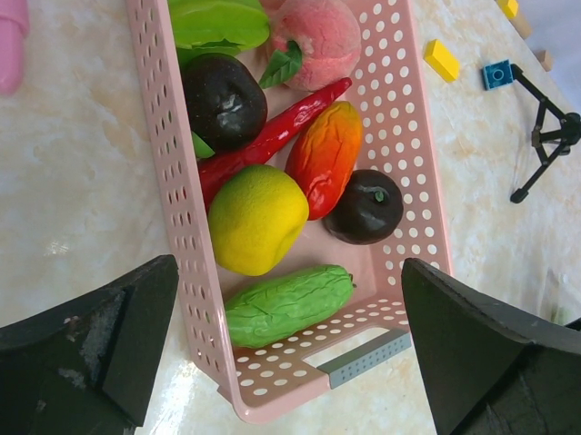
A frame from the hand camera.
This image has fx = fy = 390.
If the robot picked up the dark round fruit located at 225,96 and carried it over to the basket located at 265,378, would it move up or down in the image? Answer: down
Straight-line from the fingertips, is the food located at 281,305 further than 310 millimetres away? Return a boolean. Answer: False
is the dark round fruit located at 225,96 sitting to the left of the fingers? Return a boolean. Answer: True
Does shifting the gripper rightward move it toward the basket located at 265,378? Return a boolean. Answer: False
